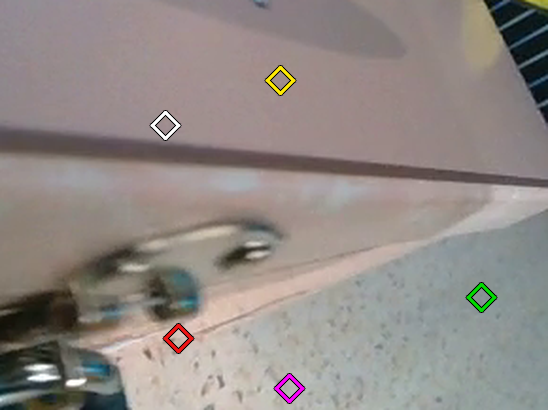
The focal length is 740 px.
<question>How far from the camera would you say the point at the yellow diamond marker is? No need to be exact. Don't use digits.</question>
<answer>Eight centimetres</answer>
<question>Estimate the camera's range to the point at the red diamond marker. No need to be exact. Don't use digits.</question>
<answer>Seventeen centimetres</answer>
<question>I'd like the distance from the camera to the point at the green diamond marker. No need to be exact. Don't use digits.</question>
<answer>Thirty-six centimetres</answer>
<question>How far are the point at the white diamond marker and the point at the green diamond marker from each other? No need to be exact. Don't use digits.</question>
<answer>Thirty-two centimetres</answer>
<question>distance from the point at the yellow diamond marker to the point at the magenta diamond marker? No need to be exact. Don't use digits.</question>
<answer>Thirteen centimetres</answer>
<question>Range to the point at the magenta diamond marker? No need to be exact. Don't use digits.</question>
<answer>Twenty centimetres</answer>
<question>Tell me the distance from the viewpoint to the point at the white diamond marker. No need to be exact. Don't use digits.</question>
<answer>Six centimetres</answer>
